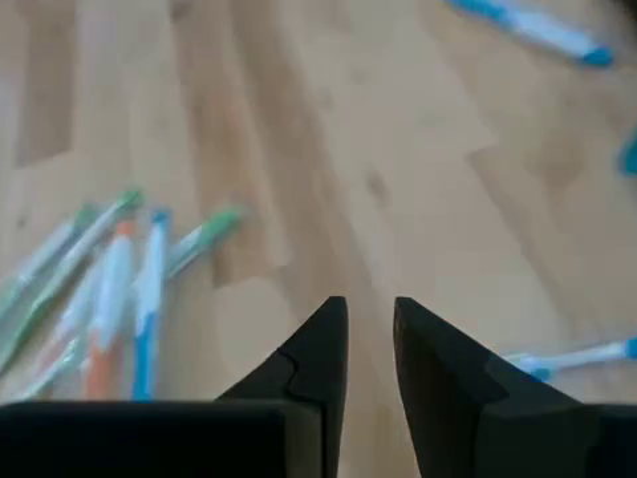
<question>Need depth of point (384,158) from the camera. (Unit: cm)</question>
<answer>Estimated at 24.8 centimetres.</answer>
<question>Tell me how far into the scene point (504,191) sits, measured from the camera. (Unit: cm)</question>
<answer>It's roughly 22.2 centimetres from the lens.</answer>
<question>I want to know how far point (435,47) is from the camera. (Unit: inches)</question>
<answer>The depth is 11.0 inches.</answer>
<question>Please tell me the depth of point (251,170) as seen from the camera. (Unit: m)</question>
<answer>Point (251,170) sits about 0.265 metres away.</answer>
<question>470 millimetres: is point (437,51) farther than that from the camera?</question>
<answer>No</answer>
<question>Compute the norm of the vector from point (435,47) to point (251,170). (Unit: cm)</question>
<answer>About 14.6 centimetres, straight-line.</answer>
